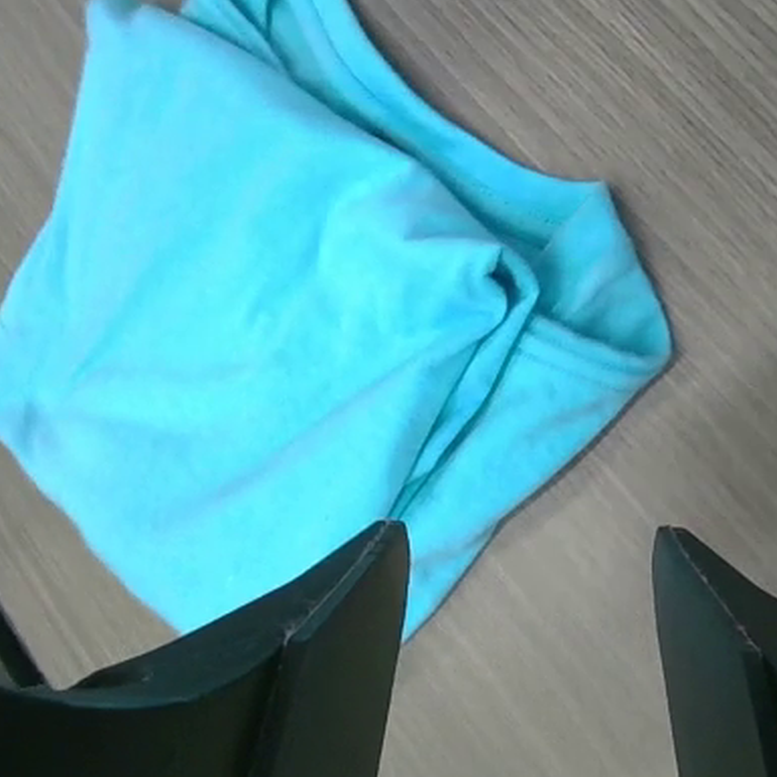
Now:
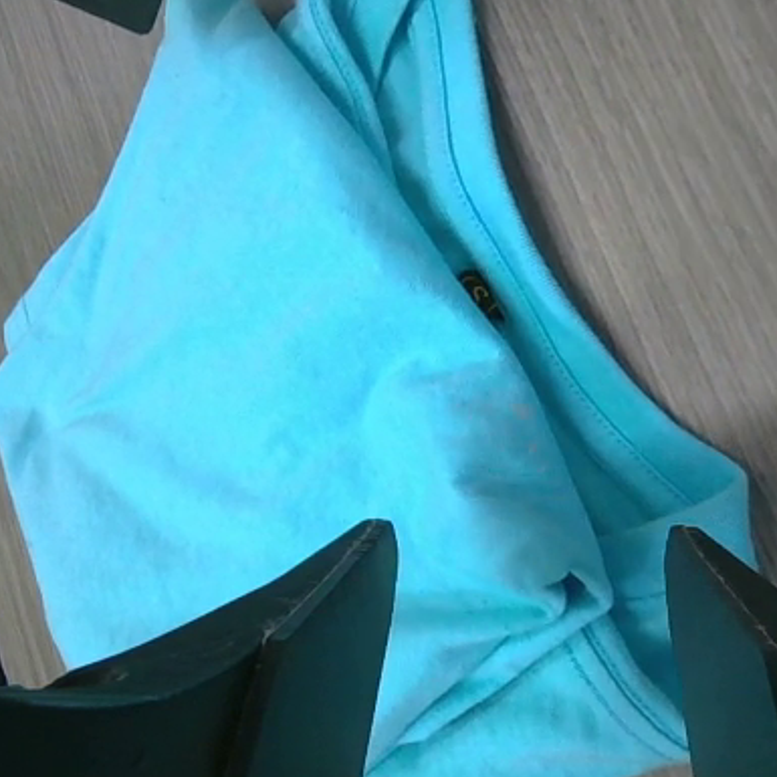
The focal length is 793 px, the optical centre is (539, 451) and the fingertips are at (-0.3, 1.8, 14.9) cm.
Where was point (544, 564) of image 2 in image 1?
[482, 261]
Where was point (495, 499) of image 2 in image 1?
[436, 236]
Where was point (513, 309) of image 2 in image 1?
[413, 145]
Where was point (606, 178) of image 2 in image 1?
[452, 38]
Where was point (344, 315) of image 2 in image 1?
[288, 186]
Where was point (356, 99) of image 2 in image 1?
[254, 44]
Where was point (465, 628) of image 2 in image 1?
[440, 346]
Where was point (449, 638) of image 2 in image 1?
[429, 356]
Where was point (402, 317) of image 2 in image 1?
[335, 166]
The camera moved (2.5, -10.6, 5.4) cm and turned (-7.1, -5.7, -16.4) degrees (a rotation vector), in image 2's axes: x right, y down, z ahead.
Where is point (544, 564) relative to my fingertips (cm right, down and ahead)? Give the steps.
In image 1: (482, 261)
Lens distortion: small
Without the rotation = (482, 261) rotated by (7.1, 5.7, 16.4) degrees = (632, 157)
Shift in y = 157 − 564 = -407 px
Pixels from centre = 157 − 451 = -294 px
Depth = (focal length × move down − pixels from centre × move ahead) ÷ shift = (793 × (-10.6) − (-294) × 5.4) ÷ (-407) = (-8405.8 − (-1587.6)) ÷ (-407) = -6818.2 ÷ (-407) = 16.8 cm
Right of the camera = (x − centre x) × depth ÷ focal length = (544 − 539) × 16.8 ÷ 793 = 0.1 cm
Down from the camera = (y − centre y) × depth ÷ focal length = (564 − 451) × 16.8 ÷ 793 = 2.4 cm
Offset = (right, down, depth) − fingertips = (0.1, 2.4, 16.8) − (-0.3, 1.8, 14.9) = (0.4, 0.6, 1.9) cm
If I closed now, would that point be between the fingertips? no
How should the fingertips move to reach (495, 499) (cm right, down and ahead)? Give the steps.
In image 1: (436, 236)
Lens distortion: small
Without the rotation = (436, 236) rotated by (7.1, 5.7, 16.4) degrees = (593, 119)
Shift in y = 119 − 499 = -380 px
Pixels from centre = 119 − 451 = -332 px
Depth = (focal length × move down − pixels from centre × move ahead) ÷ shift = (793 × (-10.6) − (-332) × 5.4) ÷ (-380) = (-8405.8 − (-1792.8)) ÷ (-380) = -6613 ÷ (-380) = 17.4 cm
Right of the camera = (x − centre x) × depth ÷ focal length = (495 − 539) × 17.4 ÷ 793 = -1.0 cm
Down from the camera = (y − centre y) × depth ÷ focal length = (499 − 451) × 17.4 ÷ 793 = 1.1 cm
Offset = (right, down, depth) − fingertips = (-1.0, 1.1, 17.4) − (-0.3, 1.8, 14.9) = (-0.7, -0.7, 2.5) cm
If I closed now, would that point be between the fingertips? no
